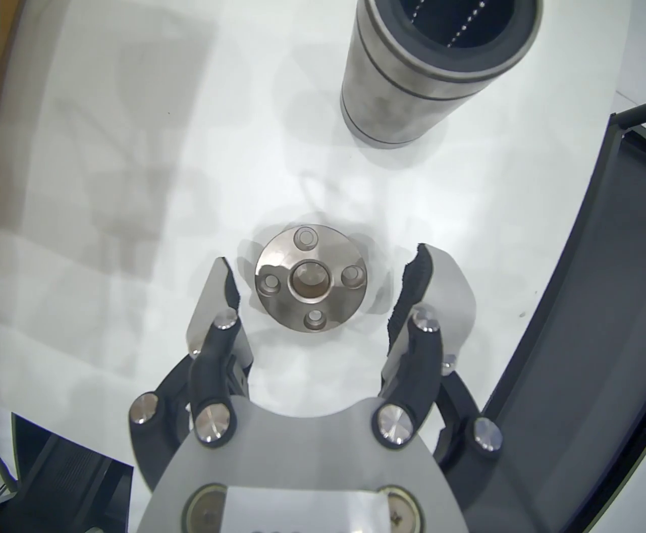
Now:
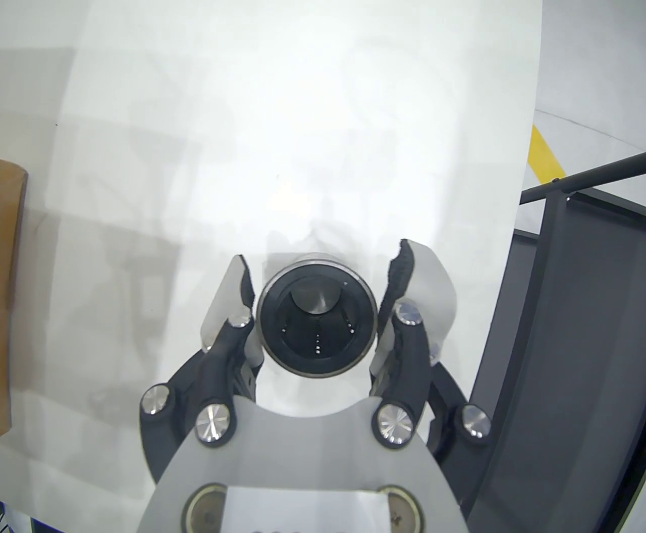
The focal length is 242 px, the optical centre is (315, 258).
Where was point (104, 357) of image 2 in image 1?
[100, 178]
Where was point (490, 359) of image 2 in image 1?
hidden
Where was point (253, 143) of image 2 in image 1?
out of view
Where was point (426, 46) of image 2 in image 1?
out of view
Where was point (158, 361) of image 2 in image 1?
[170, 183]
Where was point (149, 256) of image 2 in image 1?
[173, 40]
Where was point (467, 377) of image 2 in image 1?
[551, 246]
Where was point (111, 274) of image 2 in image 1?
[122, 65]
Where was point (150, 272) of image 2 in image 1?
[171, 61]
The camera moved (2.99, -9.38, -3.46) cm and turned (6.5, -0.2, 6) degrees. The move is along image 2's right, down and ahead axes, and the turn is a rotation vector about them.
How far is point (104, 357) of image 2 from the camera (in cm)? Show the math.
Match in image 1: (100, 178)
Lens distortion: too large to triangulate
Depth ≈ 17.3 cm
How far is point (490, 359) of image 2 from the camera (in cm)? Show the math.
Match in image 1: hidden, so can't triangulate
Depth ≈ 75.6 cm
